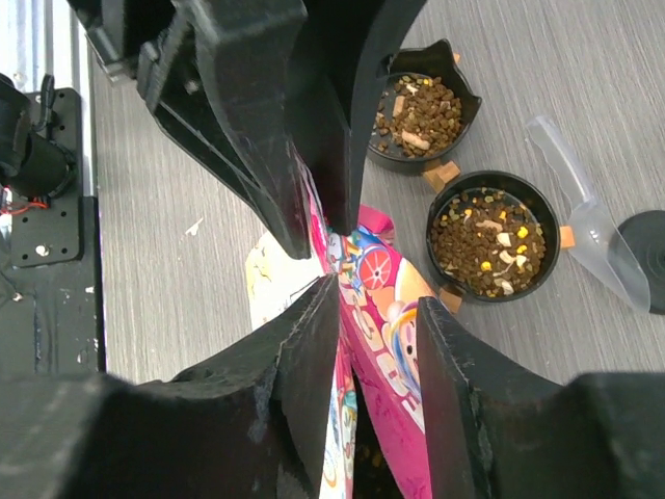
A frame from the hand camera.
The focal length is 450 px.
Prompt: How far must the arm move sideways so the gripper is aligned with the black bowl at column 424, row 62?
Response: right 0.049 metres

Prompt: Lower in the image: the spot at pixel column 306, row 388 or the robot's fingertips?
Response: the spot at pixel column 306, row 388

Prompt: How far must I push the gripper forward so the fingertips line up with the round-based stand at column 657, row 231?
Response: 0.230 metres

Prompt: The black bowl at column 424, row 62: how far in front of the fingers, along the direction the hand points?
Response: 0.370 metres

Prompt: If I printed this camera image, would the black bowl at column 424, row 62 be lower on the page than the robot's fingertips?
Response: no

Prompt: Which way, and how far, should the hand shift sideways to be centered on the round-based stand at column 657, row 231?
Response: right 0.291 metres

